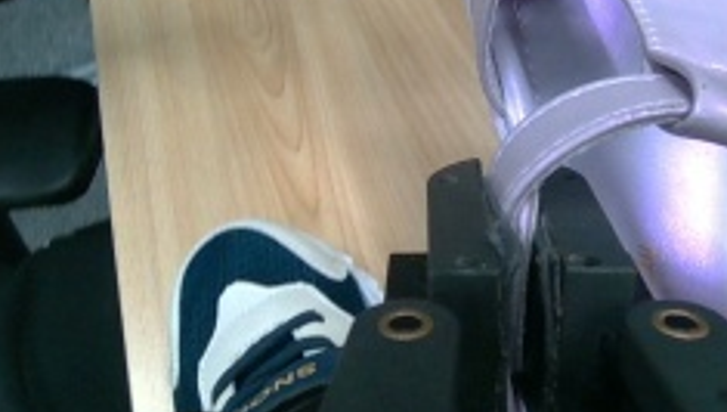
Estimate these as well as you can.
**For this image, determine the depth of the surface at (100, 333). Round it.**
40 cm.

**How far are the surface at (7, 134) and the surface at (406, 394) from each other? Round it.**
43 cm.

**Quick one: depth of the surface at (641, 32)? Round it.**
10 cm.

